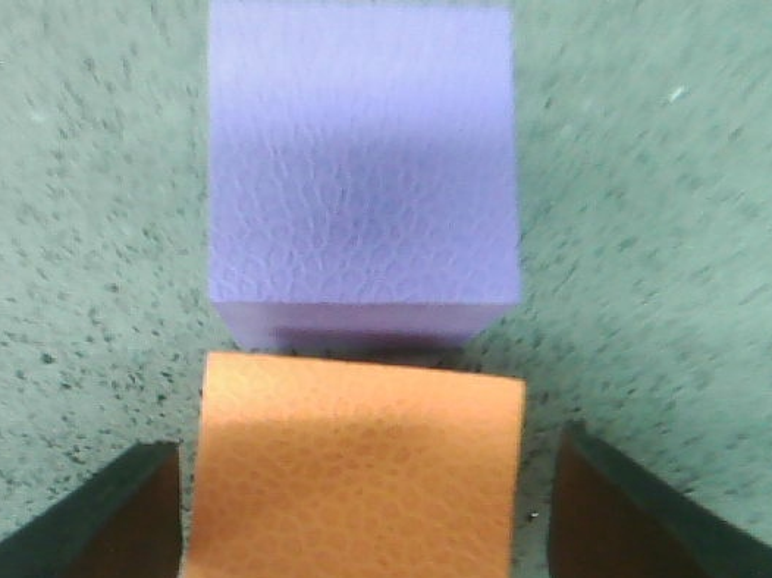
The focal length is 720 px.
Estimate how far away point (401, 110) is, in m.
0.144
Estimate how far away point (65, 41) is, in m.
0.205
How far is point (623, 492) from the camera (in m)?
0.094
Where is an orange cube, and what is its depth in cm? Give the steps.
Position in the image: (348, 571)
Endpoints: (195, 521), (508, 547)
Size in pixels = sqrt((508 - 195)^2 + (547 - 521)^2) = 314 px
Actual size ≈ 5.6 cm
Depth = focal length * actual size / size in pixels = 720 * 5.6 / 314 = 12.8 cm
